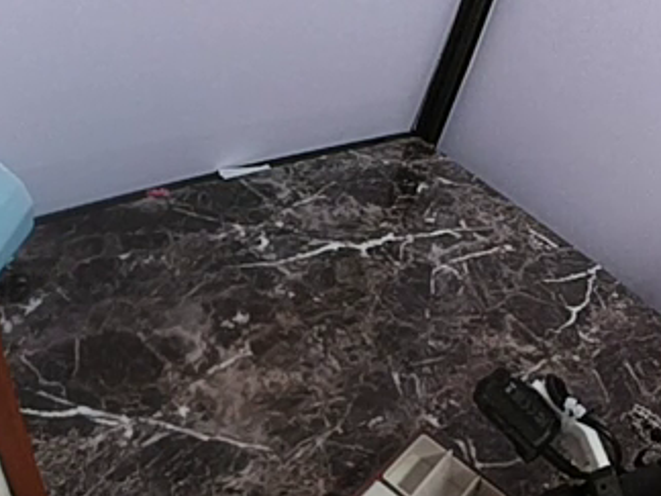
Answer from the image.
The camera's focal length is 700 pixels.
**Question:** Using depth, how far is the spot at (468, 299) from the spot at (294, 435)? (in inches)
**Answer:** 10.3 in

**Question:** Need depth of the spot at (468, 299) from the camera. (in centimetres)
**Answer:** 65.0 cm

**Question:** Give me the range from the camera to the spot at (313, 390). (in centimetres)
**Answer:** 49.4 cm

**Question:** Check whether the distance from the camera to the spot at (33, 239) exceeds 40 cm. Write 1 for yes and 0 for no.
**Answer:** 1

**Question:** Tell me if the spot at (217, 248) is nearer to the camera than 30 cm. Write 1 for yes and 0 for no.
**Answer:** 0

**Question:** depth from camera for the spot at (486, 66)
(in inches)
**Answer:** 36.2 in

